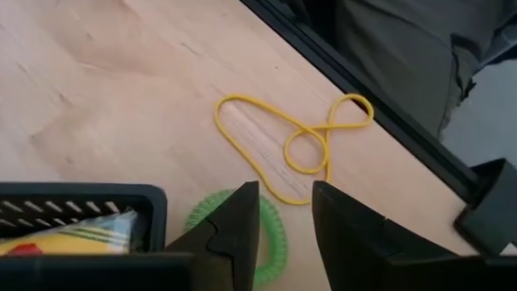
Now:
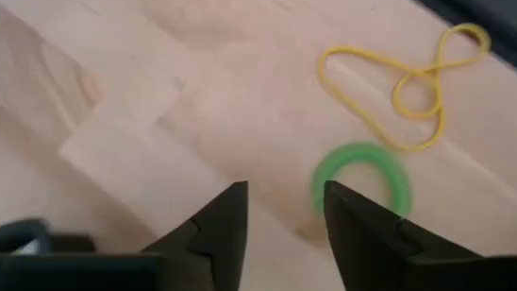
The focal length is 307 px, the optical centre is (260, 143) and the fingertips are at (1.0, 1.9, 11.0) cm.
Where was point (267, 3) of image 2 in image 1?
[176, 42]
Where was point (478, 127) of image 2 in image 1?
[360, 189]
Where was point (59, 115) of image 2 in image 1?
out of view
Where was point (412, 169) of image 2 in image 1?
[293, 225]
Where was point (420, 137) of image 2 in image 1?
[305, 192]
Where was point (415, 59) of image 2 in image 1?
[309, 117]
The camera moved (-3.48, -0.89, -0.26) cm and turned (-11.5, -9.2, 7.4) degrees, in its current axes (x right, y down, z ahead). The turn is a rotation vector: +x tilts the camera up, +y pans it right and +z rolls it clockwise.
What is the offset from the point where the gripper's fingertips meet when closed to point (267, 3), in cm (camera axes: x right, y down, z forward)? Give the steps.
In image 1: (176, 42)
Lens distortion: small
Without the rotation = (176, 42) rotated by (11.5, 9.2, -7.4) degrees = (205, -17)
Disparity in x = 205 − 267 = -62 px
Pixels from centre = 205 − 260 = -55 px
Depth = (focal length × move right − pixels from centre × move ahead) / disparity = (307 × (-3.48) − (-55) × (-0.26)) / (-62) = (-1068.36 − 14.3) / (-62) = -1082.66 / (-62) = 17.5 cm
Right of the camera = (x − centre x) × depth / focal length = (267 − 260) × 17.5 / 307 = 0.4 cm
Down from the camera = (y − centre y) × depth / focal length = (3 − 143) × 17.5 / 307 = -8.0 cm
Offset = (right, down, depth) − fingertips = (0.4, -8.0, 17.5) − (1.0, 1.9, 11.0) = (-0.6, -9.9, 6.5) cm
Between the fingers? no
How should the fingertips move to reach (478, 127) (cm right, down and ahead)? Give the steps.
In image 1: (360, 189)
Lens distortion: small
Without the rotation = (360, 189) rotated by (11.5, 9.2, -7.4) degrees = (419, 111)
Disparity in x = 419 − 478 = -59 px
Pixels from centre = 419 − 260 = 159 px
Depth = (focal length × move right − pixels from centre × move ahead) / disparity = (307 × (-3.48) − 159 × (-0.26)) / (-59) = (-1068.36 − (-41.34)) / (-59) = -1027.02 / (-59) = 17.4 cm
Right of the camera ≈ 12.5 cm
Down from the camera ≈ -0.9 cm
Offset = (right, down, depth) − fingertips = (12.5, -0.9, 17.4) − (1.0, 1.9, 11.0) = (11.5, -2.8, 6.4) cm
Between the fingers? no
